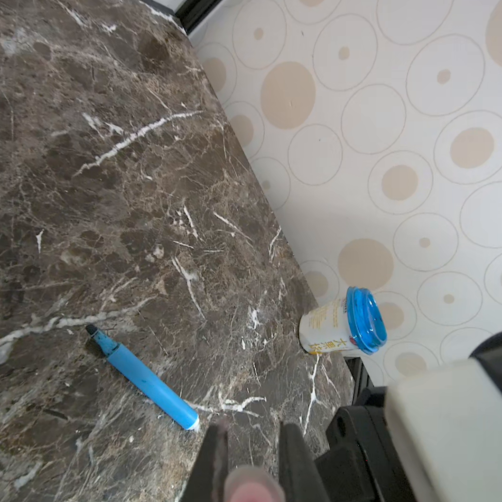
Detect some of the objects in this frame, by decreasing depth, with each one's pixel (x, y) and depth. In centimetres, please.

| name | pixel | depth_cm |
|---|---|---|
| white cup with blue lid | [354, 322] | 44.4 |
| blue marker | [117, 354] | 24.0 |

